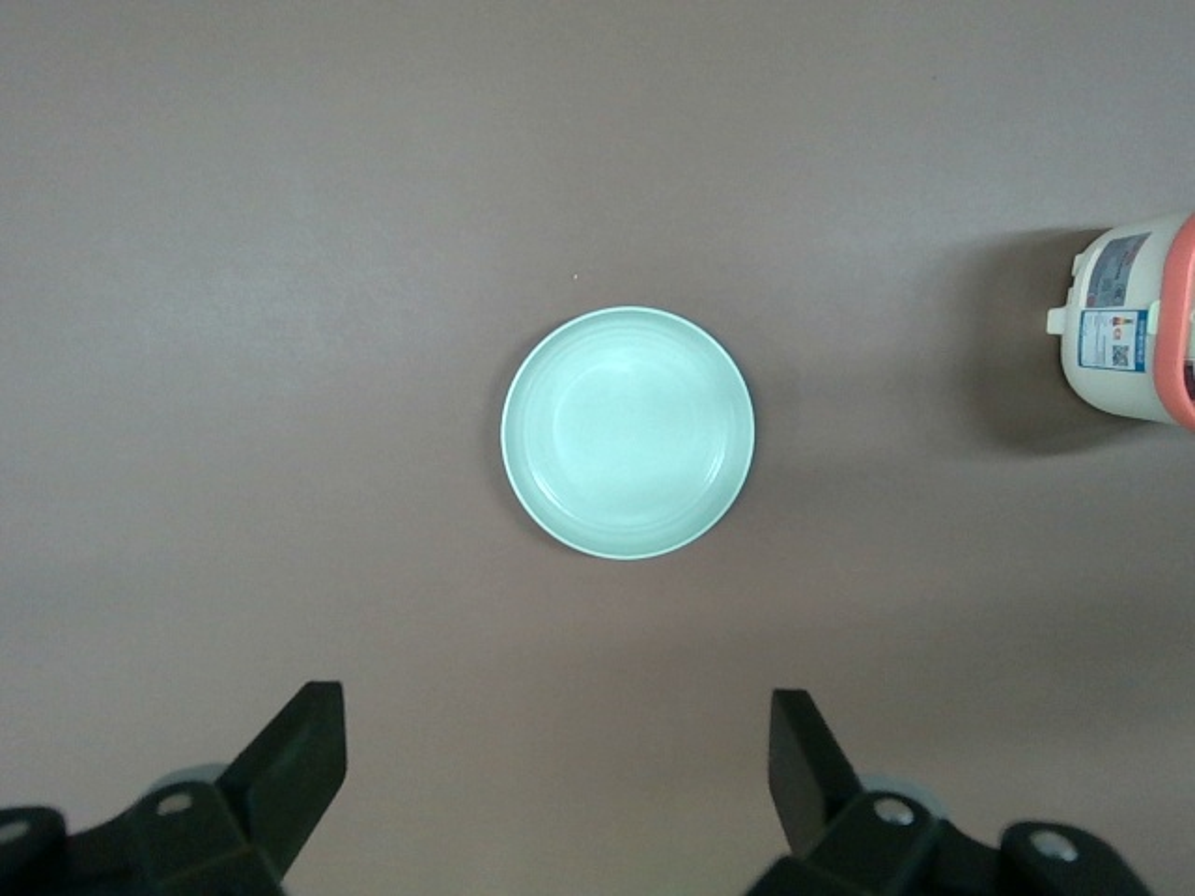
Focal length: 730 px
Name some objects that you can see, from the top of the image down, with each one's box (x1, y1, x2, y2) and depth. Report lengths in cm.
- white plastic container: [1047, 213, 1195, 431]; 45.9 cm
- mint green plate: [502, 306, 754, 560]; 54.8 cm

